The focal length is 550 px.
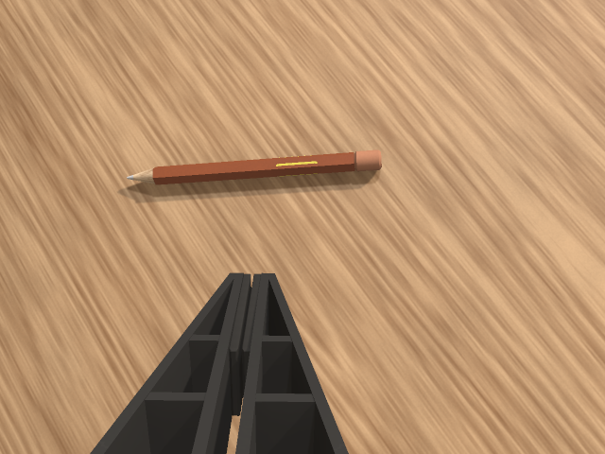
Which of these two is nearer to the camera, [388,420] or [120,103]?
[388,420]

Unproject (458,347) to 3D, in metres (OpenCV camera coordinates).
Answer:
(0.060, 0.047, 0.214)

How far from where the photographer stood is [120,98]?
0.259 metres

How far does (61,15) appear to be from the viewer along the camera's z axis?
10.77 inches

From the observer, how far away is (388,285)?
0.223 metres

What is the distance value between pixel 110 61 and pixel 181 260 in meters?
0.105

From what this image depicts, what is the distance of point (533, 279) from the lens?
0.706ft

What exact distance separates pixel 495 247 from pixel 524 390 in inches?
2.16

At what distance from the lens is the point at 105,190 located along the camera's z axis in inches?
9.84

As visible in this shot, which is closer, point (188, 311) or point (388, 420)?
point (388, 420)

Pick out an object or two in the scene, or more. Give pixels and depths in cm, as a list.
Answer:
- pencil (262,167): 23.3 cm

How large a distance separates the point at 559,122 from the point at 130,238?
188 millimetres

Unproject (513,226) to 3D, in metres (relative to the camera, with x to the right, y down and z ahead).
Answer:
(0.084, 0.000, 0.221)

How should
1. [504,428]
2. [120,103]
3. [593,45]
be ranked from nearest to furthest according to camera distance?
[504,428] → [593,45] → [120,103]

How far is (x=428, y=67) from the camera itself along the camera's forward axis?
240 mm

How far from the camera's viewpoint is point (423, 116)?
23.6cm

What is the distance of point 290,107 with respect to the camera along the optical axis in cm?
24.5

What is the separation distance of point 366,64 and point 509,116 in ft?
0.214
